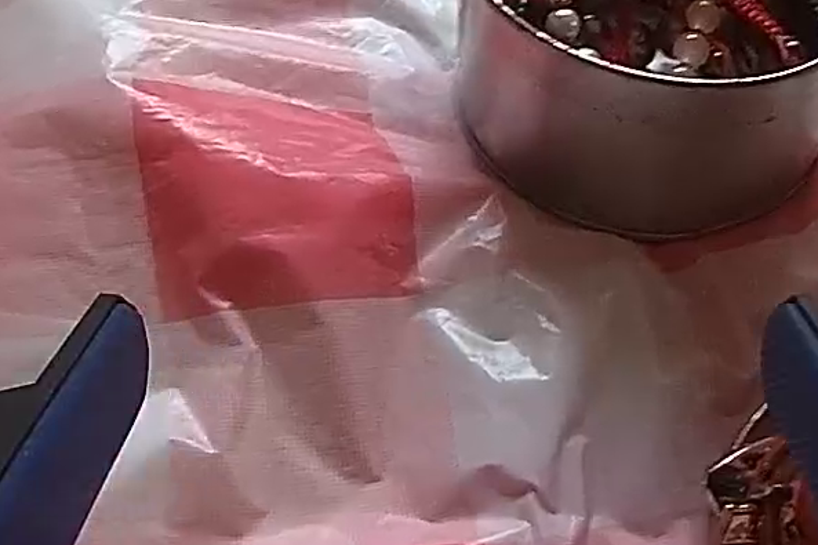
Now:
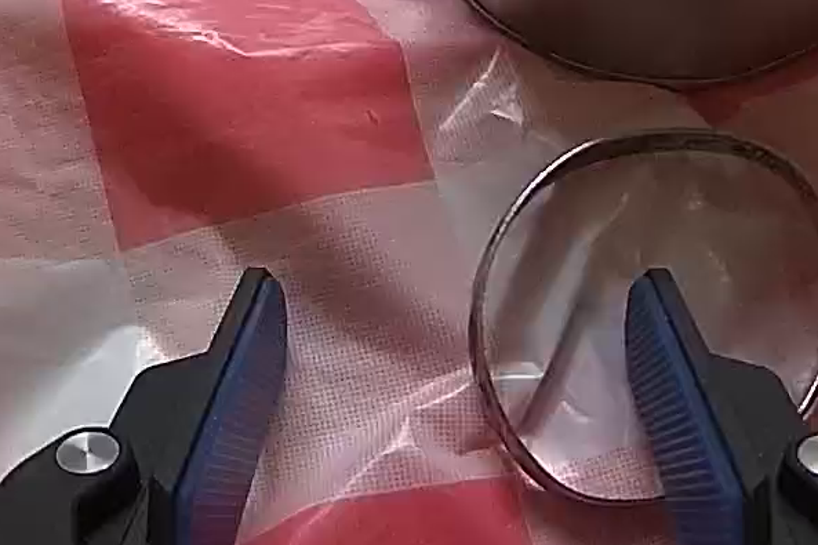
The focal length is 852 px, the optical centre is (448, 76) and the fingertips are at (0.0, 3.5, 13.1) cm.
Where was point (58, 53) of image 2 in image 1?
[124, 154]
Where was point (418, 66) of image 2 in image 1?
[424, 200]
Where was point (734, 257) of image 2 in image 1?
[670, 388]
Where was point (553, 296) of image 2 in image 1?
[515, 407]
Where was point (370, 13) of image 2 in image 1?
[390, 147]
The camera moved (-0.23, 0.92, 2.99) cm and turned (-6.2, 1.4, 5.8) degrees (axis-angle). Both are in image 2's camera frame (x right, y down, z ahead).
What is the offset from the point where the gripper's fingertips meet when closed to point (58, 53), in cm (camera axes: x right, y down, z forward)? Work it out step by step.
Same point in image 1: (124, 154)
Lens distortion: too large to triangulate
Estimated depth: about 13.3 cm
Right of the camera: about -6.6 cm
Down from the camera: about -0.4 cm
From the fingertips = (right, down, depth) - fingertips = (-6.6, -0.4, 13.3) - (0.0, 3.5, 13.1) = (-6.6, -3.9, 0.2) cm
Would the fingertips close on that exact spot? no
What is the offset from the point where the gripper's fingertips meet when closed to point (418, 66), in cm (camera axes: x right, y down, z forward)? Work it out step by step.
Same point in image 1: (424, 200)
Lens distortion: small
Without the rotation = (424, 200) rotated by (6.2, -1.4, -5.8) degrees = (411, 110)
Parallax in y = 110 - 66 = 44 px
Pixels from centre = 110 - 76 = 34 px
Depth = (focal length * move down - pixels from centre * move ahead) / parallax = (852 * 0.92 - 34 * 2.99) / 44 = (783.84 - 101.66) / 44 = 682.18 / 44 = 15.5 cm
Right of the camera = (x - centre x) * depth / focal length = (418 - 448) * 15.5 / 852 = -0.5 cm
Down from the camera = (y - centre y) * depth / focal length = (66 - 76) * 15.5 / 852 = -0.2 cm
From the fingertips = (right, down, depth) - fingertips = (-0.5, -0.2, 15.5) - (0.0, 3.5, 13.1) = (-0.5, -3.7, 2.4) cm
Would the fingertips close on that exact spot? no
